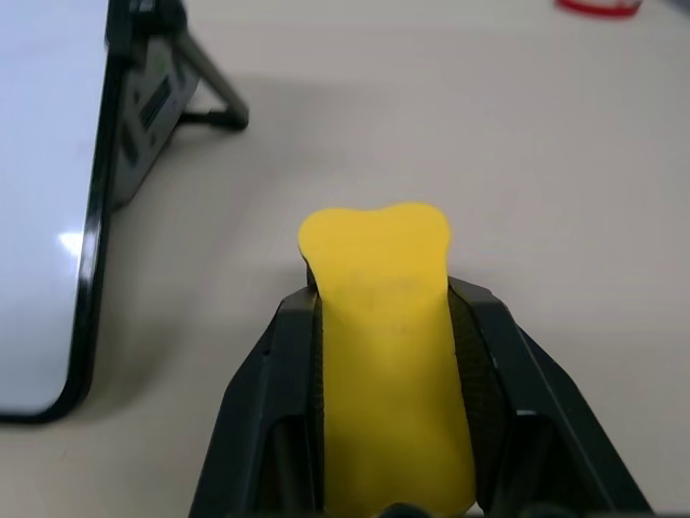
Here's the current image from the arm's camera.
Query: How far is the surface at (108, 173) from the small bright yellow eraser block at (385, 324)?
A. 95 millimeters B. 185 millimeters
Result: A
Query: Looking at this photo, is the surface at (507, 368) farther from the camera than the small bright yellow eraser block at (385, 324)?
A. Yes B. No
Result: B
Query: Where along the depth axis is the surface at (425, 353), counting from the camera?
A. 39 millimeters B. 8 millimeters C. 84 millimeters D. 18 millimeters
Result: C
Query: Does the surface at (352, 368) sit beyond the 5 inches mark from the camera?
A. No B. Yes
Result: A
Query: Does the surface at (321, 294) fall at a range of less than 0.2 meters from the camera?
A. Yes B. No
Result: A
